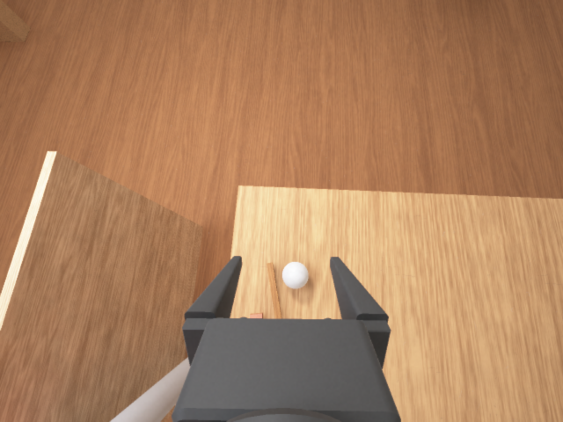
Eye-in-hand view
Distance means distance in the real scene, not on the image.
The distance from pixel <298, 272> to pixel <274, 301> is 9.0 cm.
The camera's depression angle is 76 deg.
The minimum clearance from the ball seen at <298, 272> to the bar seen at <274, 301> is 2.0 cm.
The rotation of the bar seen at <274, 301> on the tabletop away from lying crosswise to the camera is 80 deg.
